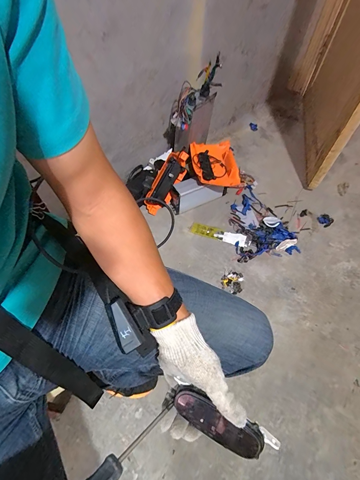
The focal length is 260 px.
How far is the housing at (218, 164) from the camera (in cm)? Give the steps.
Endpoints: (192, 167), (238, 167)
Actual size ≈ 19.2 cm
Apparent size = 238 − 192 = 46 px
Depth = focal length × actual size / apparent size = 260 × 19.2 / 46 = 108.5 cm
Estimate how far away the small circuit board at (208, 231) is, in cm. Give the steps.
Endpoints: (190, 226), (223, 234)
Actual size ≈ 13.5 cm
Apparent size = √((223 − 190)² + (234 − 226)²) = 34 px
Depth = focal length × actual size / apparent size = 260 × 13.5 / 34 = 103.2 cm
